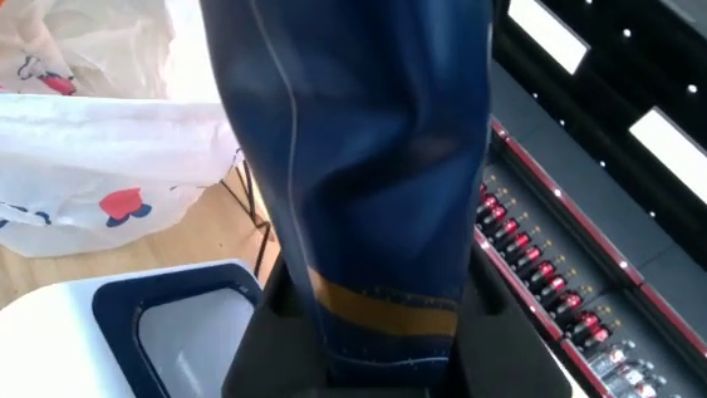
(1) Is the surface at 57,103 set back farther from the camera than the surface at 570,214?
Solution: No.
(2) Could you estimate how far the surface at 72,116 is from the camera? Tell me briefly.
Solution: It's roughly 0.5 ft from the lens.
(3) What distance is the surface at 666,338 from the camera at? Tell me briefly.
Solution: Close to 6.0 ft.
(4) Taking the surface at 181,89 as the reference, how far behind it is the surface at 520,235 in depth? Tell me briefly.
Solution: Approximately 5.7 ft.
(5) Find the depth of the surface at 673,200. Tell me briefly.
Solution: Close to 6.8 ft.
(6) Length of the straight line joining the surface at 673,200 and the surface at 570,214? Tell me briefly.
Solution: ~1.8 ft
